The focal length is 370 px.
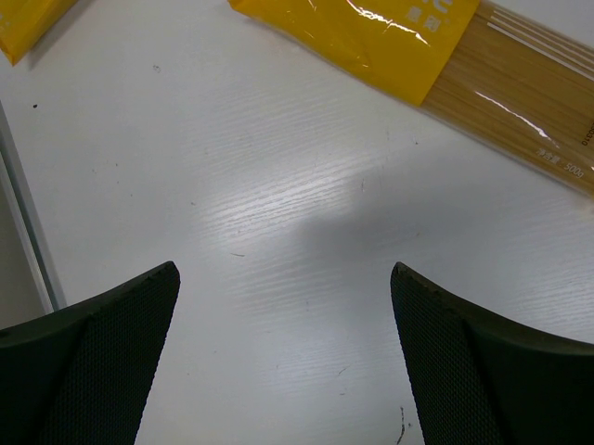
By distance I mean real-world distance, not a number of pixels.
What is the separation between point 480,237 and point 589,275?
0.08 metres

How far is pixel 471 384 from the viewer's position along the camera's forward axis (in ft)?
0.26

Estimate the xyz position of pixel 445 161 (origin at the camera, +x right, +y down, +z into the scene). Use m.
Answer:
(0.110, -0.048, 0.269)

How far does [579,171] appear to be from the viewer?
235 mm

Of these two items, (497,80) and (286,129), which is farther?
(286,129)

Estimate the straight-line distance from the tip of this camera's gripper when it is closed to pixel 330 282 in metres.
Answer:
0.15

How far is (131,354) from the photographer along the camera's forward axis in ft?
0.35

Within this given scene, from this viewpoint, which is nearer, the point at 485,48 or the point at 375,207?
the point at 485,48

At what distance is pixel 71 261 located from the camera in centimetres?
33.0

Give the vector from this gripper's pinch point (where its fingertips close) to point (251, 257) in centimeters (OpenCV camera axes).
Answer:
(-3.1, 0.9, 15.2)

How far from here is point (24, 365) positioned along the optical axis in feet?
0.21

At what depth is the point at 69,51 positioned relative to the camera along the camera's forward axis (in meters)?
0.31

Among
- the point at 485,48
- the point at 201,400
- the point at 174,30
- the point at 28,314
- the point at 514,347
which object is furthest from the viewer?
the point at 28,314

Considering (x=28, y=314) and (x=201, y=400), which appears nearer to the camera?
(x=201, y=400)

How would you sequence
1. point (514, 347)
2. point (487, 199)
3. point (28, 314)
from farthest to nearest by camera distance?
point (28, 314) → point (487, 199) → point (514, 347)

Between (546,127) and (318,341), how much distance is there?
224 mm

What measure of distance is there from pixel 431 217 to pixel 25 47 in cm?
35.9

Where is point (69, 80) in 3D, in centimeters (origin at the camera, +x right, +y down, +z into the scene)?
(-19.8, -12.7, 31.4)

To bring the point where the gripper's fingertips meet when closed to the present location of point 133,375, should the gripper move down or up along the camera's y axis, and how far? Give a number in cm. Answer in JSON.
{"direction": "down", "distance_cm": 2.8}

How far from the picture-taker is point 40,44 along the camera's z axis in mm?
315

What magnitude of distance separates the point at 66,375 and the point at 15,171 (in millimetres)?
345

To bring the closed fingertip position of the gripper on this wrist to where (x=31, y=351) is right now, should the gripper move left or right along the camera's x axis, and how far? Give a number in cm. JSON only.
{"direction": "left", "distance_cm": 4.3}

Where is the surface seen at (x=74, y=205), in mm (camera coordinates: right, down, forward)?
(-200, -19, 324)

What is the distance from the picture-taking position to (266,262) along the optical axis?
29.9cm

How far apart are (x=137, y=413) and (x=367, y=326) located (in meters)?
0.21

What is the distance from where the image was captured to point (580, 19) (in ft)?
0.80

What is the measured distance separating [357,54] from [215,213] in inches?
6.39
